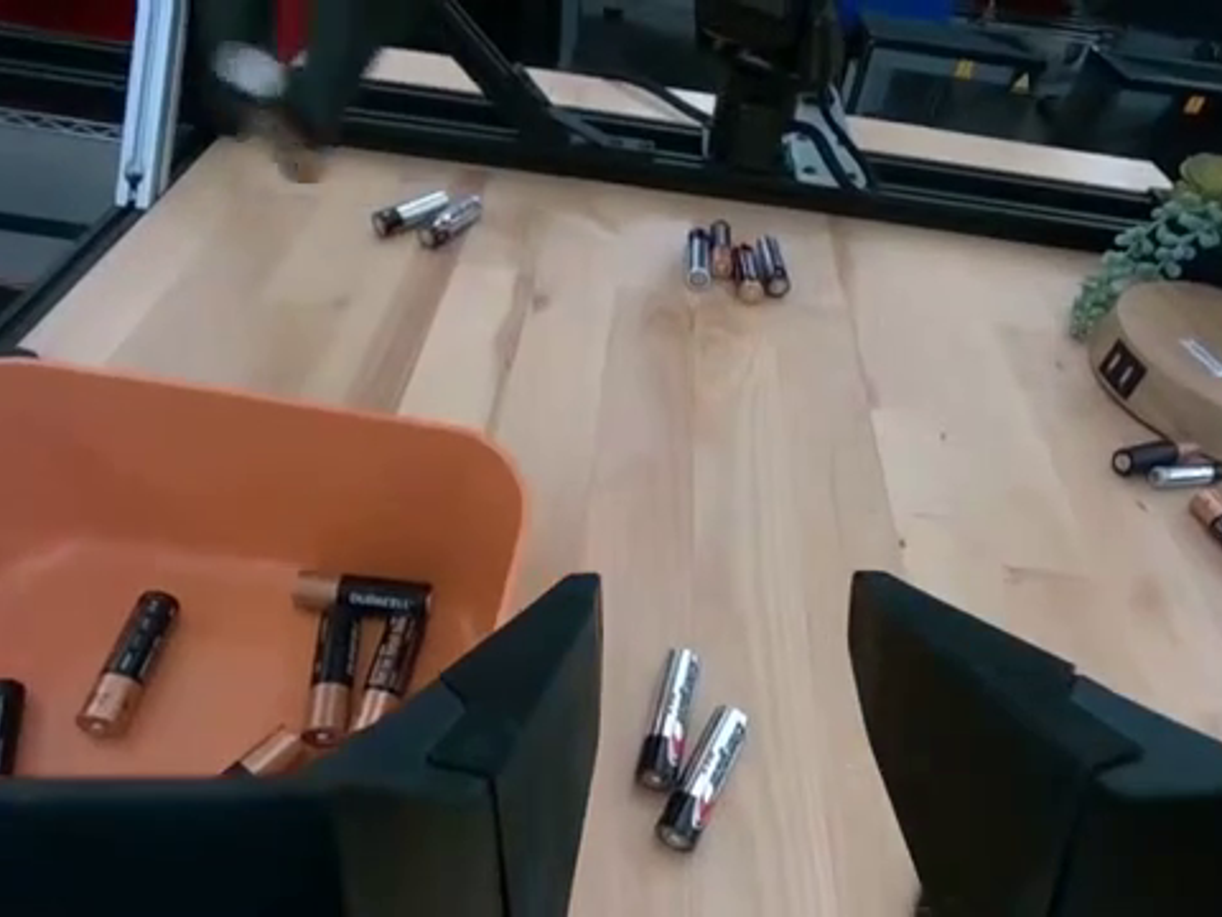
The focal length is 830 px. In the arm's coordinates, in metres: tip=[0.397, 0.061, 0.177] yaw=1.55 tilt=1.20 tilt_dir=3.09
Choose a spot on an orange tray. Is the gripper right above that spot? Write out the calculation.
Orange tray: pixel (136, 485)
Where the gripper would land: below the image
Gap right in the image ≈ -0.189 m
Gap up in the image ≈ 0.149 m
Image right, in the arm's axes = (cos(yaw), sin(yaw)) = (cos(1.55), sin(1.55)) = (0.021, 1.000)
Image up, in the arm's axes = (-sin(yaw), cos(yaw)) = (-1.000, 0.021)
Move = gap right * image right + gap up * image up = -0.189 * (0.021, 1.000) + 0.149 * (-1.000, 0.021) = (-0.153, -0.186) m
New position = tip + move = (0.397, 0.061) + (-0.153, -0.186) = (0.244, -0.125) m
Length of the move = sqrt((-0.153)^2 + (-0.186)^2) = 0.241 m
Lined up (within 0.02 m)? 0.241 >= 0.02, so no
